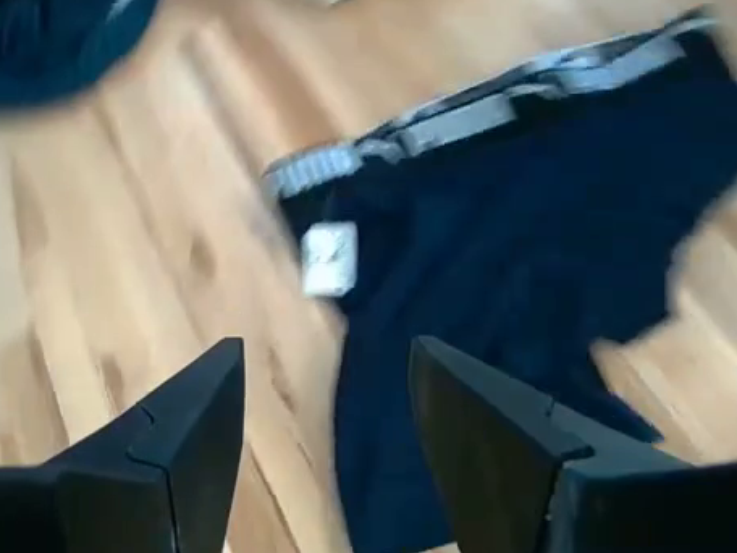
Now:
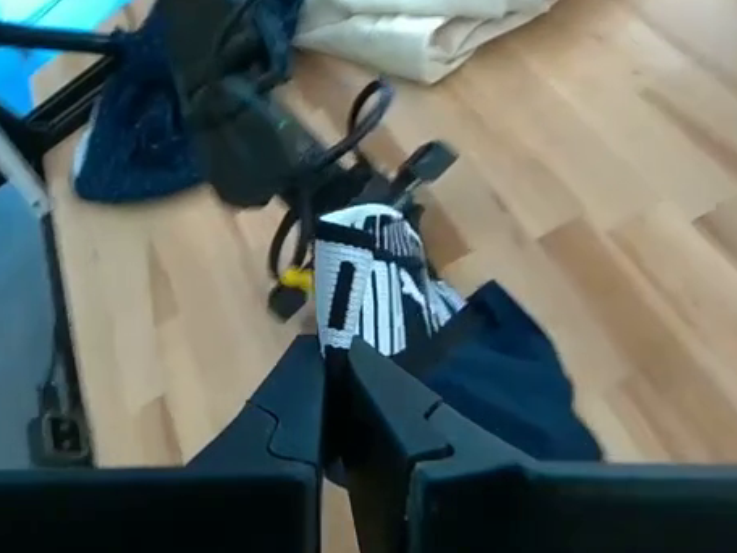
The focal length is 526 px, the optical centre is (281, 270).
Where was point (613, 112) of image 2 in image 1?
[503, 48]
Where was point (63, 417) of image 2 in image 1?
out of view
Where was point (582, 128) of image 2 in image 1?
[475, 62]
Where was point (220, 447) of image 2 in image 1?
on the gripper
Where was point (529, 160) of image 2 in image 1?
[425, 91]
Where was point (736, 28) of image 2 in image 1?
out of view
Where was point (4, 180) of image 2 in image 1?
out of view
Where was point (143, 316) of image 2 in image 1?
[7, 244]
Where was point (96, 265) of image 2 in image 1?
out of view
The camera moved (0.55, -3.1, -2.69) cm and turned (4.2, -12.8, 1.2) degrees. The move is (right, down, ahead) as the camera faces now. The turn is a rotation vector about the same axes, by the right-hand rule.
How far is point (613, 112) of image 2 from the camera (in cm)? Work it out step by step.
In image 1: (503, 48)
Lens distortion: small
With the camera's turn undone = (503, 48) rotated by (-4.2, 12.8, -1.2) degrees = (644, 61)
Parallax in y = 61 - 112 = -51 px
Pixels from centre = 61 - 270 = -209 px
Depth = (focal length * move down - pixels from centre * move ahead) / parallax = (526 * (-3.1) - (-209) * (-2.69)) / (-51) = (-1630.6 - 562.21) / (-51) = -2192.81 / (-51) = 43.0 cm
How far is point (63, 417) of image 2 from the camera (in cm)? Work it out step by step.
In image 1: out of view, so can't triangulate
Estimated depth ~ 50.3 cm
